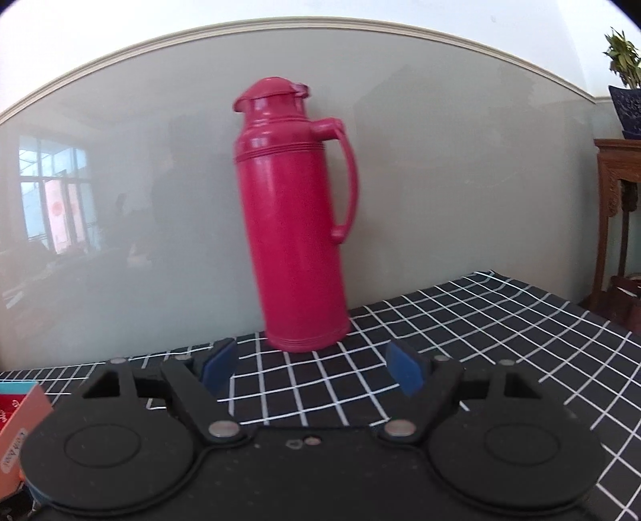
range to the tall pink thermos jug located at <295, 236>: 37.8 cm
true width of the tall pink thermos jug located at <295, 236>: 15.1 cm
